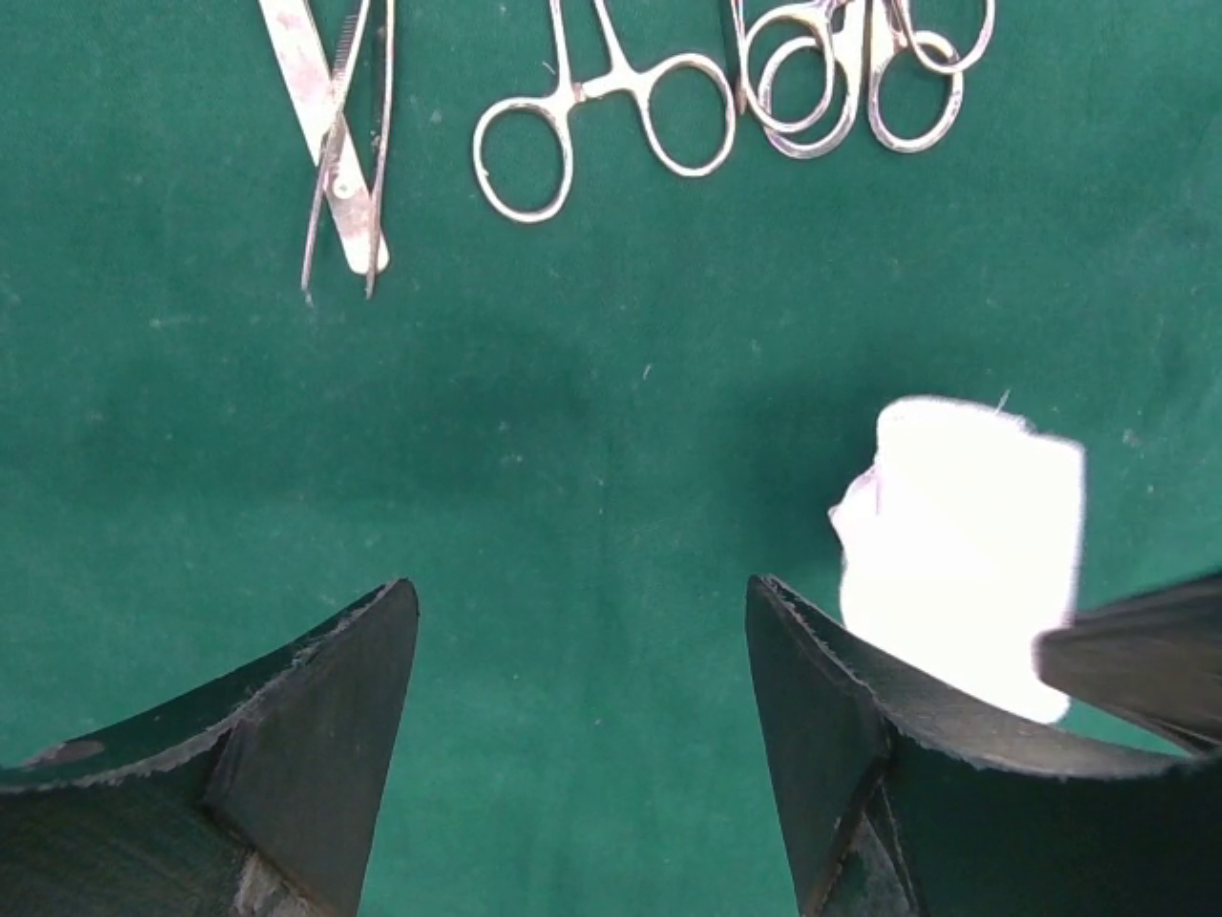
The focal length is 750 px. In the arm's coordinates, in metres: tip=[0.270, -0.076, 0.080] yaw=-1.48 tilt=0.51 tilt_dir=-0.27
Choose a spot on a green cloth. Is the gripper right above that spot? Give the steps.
Green cloth: at (596, 415)
Going straight down, the gripper lands at: (545, 471)
Gap right in the picture ≈ 0.014 m
Gap up in the picture ≈ 0.015 m
Picture right, in the arm's axes = (cos(yaw), sin(yaw)) = (cos(-1.48), sin(-1.48)) = (0.091, -0.996)
Picture up, in the arm's axes = (-sin(yaw), cos(yaw)) = (0.996, 0.091)
Move = gap right × picture right + gap up × picture up = 0.014 × (0.091, -0.996) + 0.015 × (0.996, 0.091) = (0.016, -0.013) m
New position = tip + move = (0.270, -0.076) + (0.016, -0.013) = (0.286, -0.089) m
Distance to move = √(0.016² + (-0.013)²) = 0.021 m
Lined up (within 0.02 m)? 0.021 ≥ 0.02, so no
